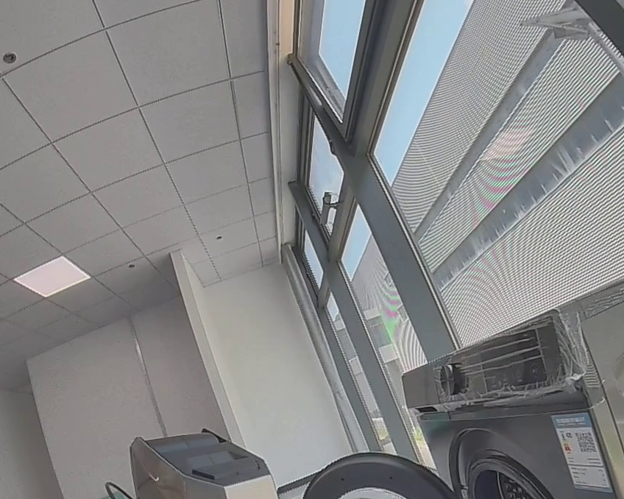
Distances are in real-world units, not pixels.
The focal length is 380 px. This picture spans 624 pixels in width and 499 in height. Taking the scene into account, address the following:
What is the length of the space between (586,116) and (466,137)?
0.554 m

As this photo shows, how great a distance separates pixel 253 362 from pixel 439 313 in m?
3.967

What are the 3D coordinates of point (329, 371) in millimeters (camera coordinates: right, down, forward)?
(235, 1709, 5218)

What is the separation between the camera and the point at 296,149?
368.9cm

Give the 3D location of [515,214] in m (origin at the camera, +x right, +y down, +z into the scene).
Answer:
(0.650, -0.137, 1.163)

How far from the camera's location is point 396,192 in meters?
2.085

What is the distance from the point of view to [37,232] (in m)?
3.189

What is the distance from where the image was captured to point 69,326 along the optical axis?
16.636 ft

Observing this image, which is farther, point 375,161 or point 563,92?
point 375,161

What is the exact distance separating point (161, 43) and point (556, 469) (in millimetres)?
2685

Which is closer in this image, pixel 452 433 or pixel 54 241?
pixel 452 433

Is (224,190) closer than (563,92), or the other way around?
(563,92)

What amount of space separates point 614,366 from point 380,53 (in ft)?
5.158

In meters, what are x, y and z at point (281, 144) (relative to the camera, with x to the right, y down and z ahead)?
(-0.274, -0.939, 3.492)

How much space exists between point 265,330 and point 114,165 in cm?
327.4

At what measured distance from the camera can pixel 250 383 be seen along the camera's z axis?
16.910 feet

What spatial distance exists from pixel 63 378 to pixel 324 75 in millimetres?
5570

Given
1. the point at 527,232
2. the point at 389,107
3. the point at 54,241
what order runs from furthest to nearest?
the point at 54,241 → the point at 389,107 → the point at 527,232

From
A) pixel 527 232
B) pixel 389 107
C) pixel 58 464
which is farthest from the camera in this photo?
pixel 58 464

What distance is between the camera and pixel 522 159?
3.523ft

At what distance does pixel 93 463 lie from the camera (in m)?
4.655

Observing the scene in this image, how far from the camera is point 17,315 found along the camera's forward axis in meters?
4.166

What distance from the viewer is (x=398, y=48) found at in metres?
1.558
